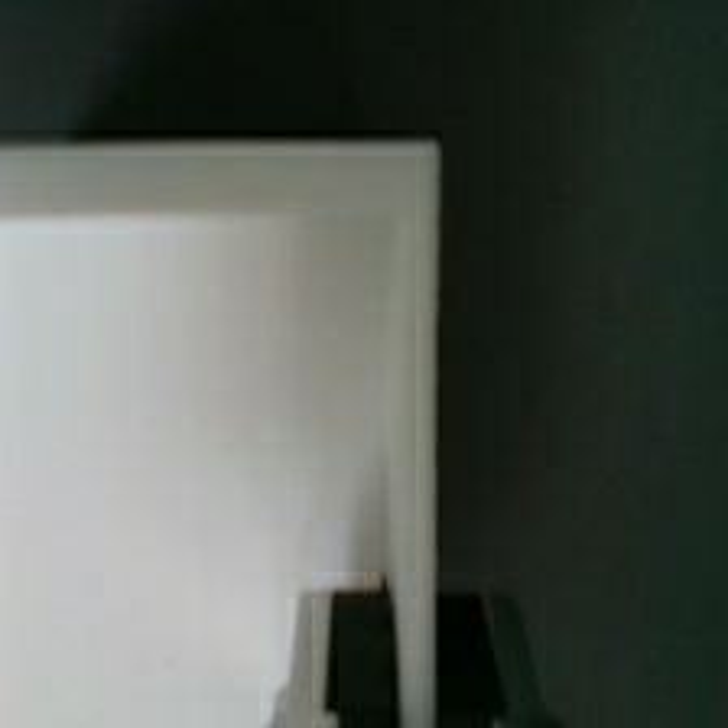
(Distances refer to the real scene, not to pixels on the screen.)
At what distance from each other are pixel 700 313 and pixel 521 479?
7.0 centimetres

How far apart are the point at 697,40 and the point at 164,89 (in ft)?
0.58

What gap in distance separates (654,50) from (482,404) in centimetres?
8.7

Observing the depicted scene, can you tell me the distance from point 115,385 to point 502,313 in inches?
4.78

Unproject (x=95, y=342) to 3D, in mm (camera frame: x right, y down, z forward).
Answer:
(-69, -2, 131)

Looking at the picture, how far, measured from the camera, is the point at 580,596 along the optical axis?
193 millimetres

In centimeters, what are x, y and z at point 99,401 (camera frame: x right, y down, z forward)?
(-6.9, 0.6, 13.2)

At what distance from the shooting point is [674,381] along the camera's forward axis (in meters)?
0.18

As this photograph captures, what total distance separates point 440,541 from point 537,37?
0.337 ft

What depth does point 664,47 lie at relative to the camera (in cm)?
17.1

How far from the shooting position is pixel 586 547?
0.19 meters

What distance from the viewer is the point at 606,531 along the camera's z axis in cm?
19.0

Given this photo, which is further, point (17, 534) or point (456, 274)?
point (456, 274)

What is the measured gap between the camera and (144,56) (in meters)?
0.17

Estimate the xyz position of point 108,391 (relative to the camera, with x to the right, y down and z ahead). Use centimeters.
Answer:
(-6.7, 0.5, 13.2)

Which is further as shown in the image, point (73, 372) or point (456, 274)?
point (456, 274)

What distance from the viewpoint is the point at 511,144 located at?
17.2 cm

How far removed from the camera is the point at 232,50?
0.547ft

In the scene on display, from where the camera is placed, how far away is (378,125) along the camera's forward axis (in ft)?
0.56

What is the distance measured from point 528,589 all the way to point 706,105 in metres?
0.11

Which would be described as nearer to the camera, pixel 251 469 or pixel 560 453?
pixel 251 469
